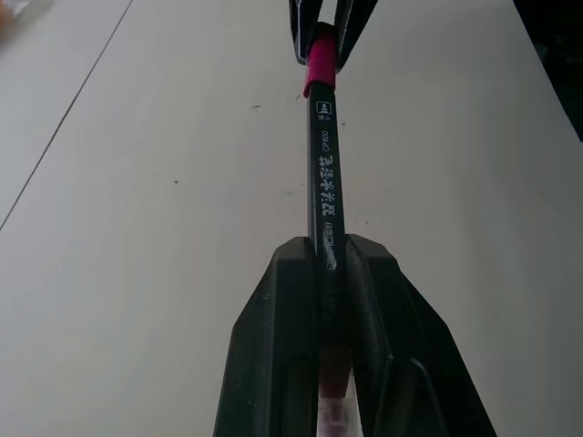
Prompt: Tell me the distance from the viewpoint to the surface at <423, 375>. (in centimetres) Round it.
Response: 6 centimetres from the camera.

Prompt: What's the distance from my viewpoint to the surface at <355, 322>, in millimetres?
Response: The camera is 75 millimetres from the surface at <355, 322>.

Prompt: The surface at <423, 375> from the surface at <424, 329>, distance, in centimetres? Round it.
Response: 1 centimetre

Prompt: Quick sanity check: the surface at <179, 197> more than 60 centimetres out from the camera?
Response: no

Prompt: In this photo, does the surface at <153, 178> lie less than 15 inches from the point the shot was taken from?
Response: yes

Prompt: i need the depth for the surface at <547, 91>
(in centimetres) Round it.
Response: Its depth is about 25 centimetres.

